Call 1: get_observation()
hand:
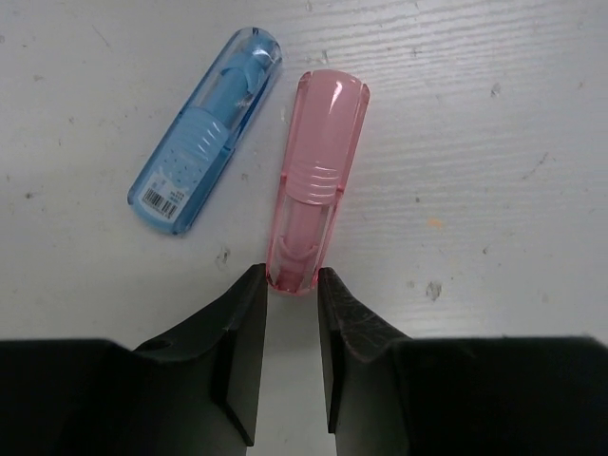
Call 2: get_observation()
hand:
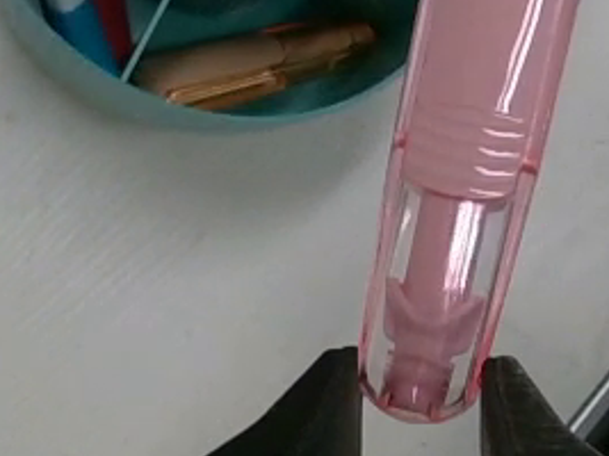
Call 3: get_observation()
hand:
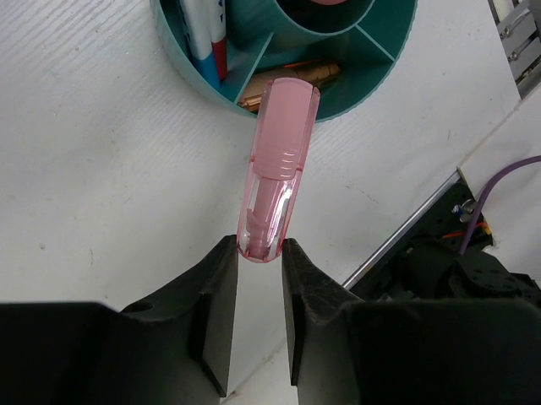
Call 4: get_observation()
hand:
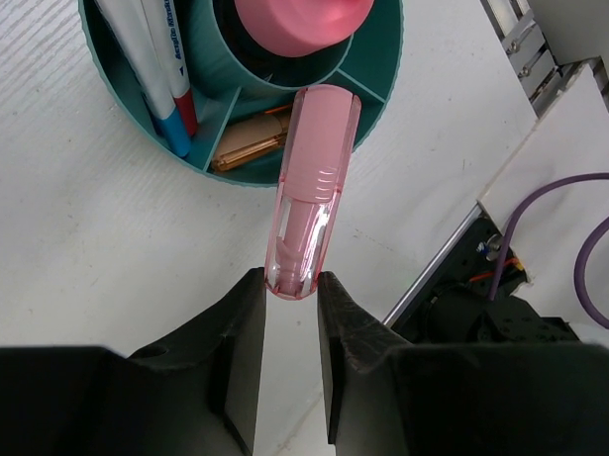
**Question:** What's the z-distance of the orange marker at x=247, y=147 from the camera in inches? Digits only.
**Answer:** 8.8

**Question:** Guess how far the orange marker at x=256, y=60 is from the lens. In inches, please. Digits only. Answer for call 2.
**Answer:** 11.9

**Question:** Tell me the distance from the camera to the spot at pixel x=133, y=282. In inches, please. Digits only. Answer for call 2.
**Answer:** 13.5

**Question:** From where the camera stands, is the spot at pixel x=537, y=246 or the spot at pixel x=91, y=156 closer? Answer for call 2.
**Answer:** spot at pixel x=91, y=156

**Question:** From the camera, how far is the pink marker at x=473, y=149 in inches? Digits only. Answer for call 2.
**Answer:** 5.3

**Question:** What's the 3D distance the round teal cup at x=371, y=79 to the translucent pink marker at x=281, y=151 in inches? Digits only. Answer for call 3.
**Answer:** 4.1

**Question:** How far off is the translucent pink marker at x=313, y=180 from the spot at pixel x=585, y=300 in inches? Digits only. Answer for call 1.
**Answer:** 4.9

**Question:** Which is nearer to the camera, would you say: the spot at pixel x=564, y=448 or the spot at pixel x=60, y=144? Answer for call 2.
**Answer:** spot at pixel x=564, y=448

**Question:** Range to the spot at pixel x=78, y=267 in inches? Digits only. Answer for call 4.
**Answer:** 9.8

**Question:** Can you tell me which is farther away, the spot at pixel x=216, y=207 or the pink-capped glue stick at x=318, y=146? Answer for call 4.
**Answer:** spot at pixel x=216, y=207

